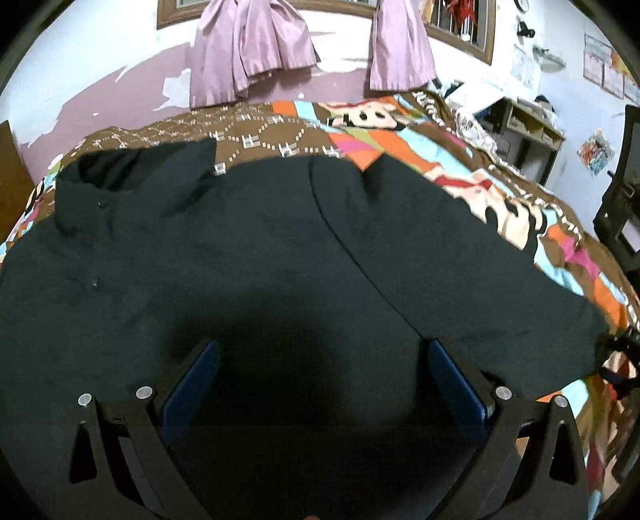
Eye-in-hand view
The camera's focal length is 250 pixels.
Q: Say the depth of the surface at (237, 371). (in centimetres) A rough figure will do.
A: 10
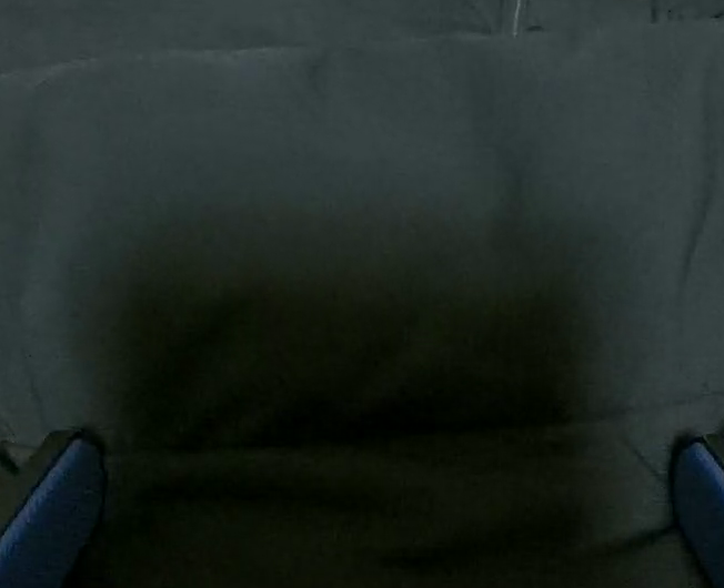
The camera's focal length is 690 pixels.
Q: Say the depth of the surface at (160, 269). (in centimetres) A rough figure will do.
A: 11
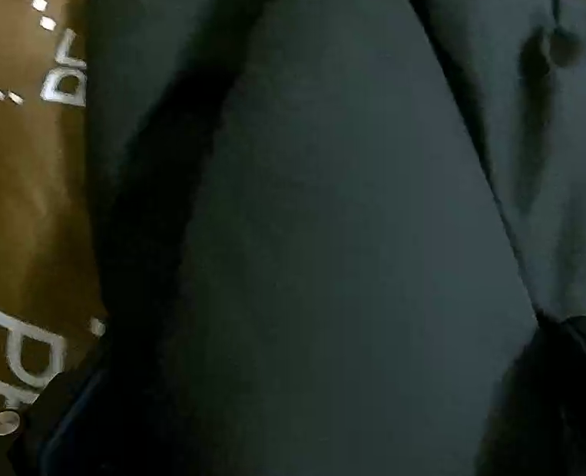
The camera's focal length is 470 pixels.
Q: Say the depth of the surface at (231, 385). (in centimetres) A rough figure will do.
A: 8
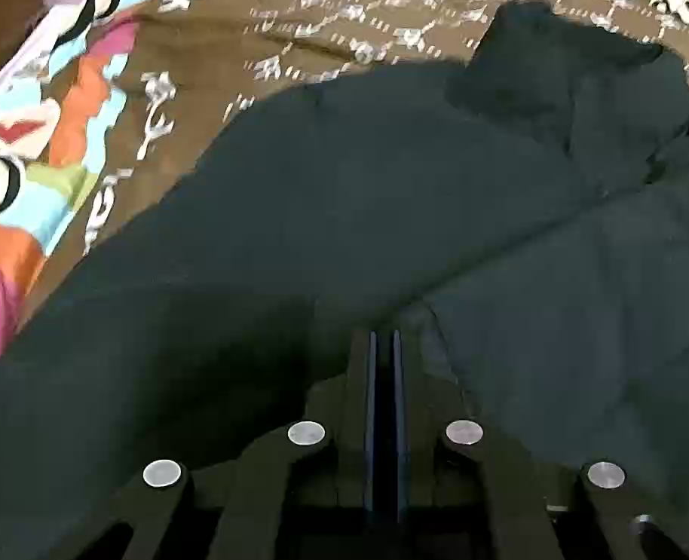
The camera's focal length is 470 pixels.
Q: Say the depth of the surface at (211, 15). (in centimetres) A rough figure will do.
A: 51
